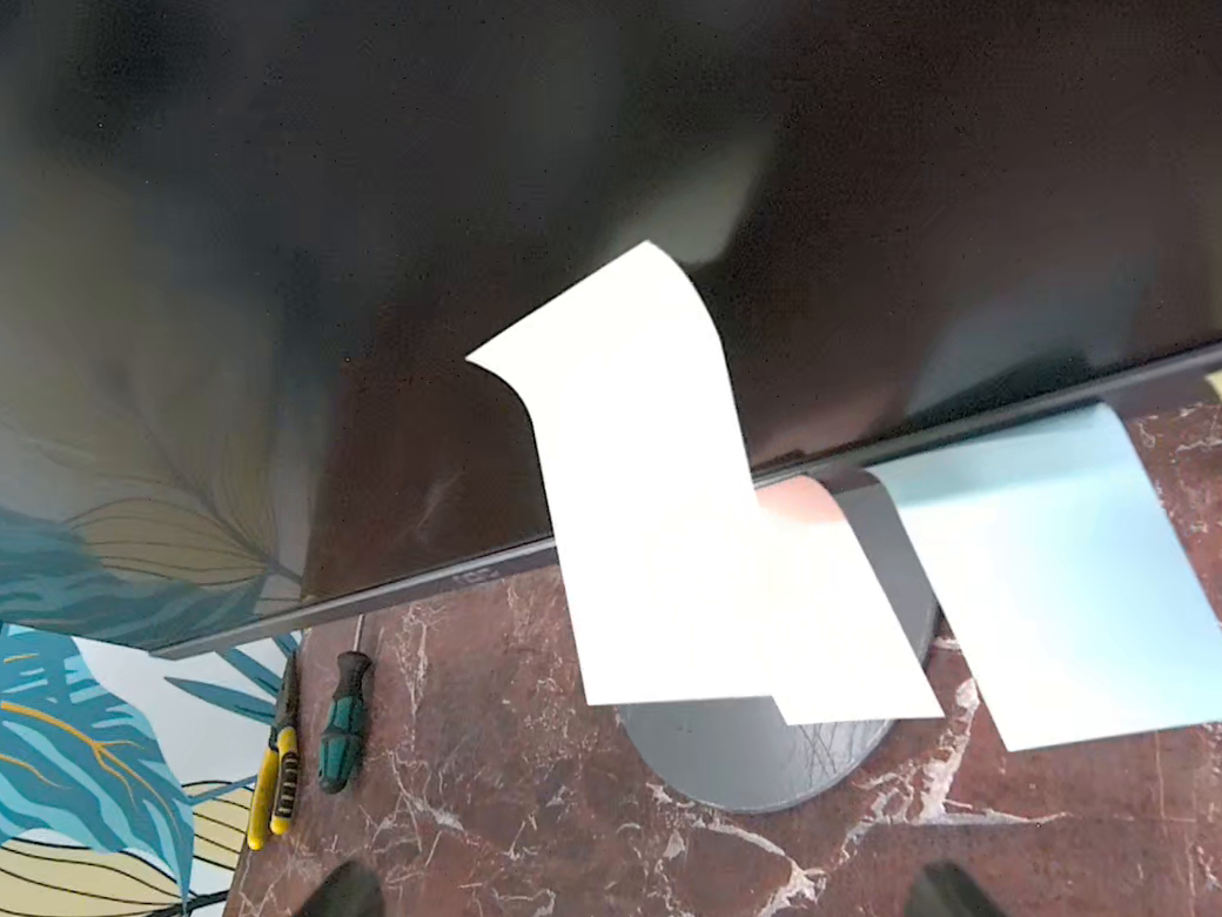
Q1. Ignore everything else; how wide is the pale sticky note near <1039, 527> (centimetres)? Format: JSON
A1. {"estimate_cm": 5.0}

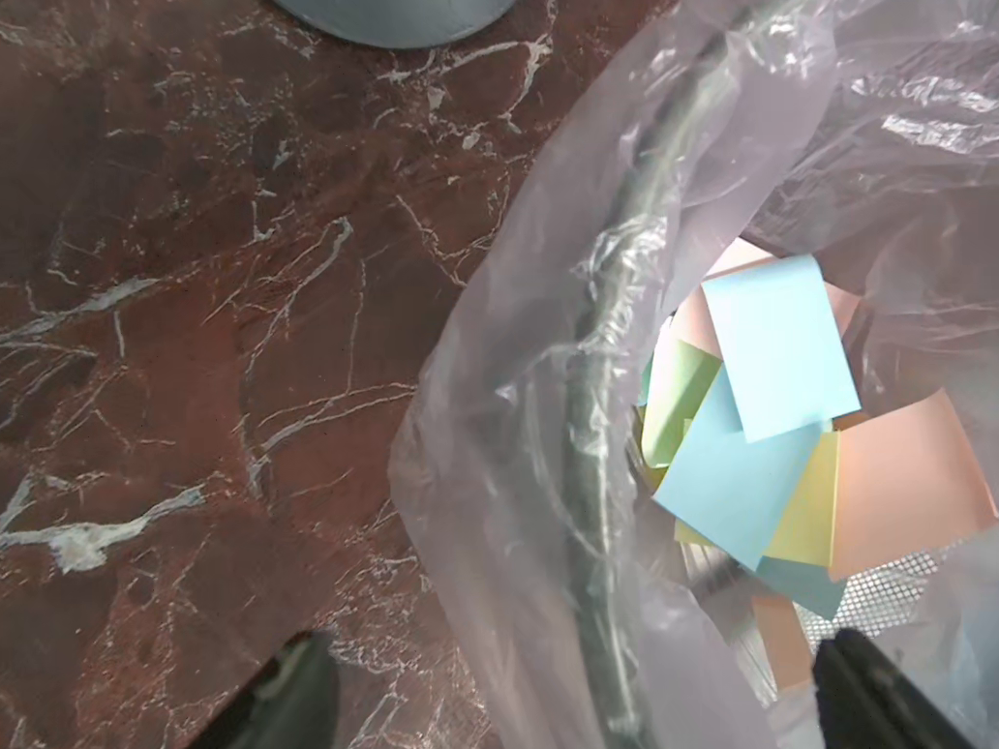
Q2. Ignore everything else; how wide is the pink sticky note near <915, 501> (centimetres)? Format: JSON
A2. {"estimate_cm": 5.9}

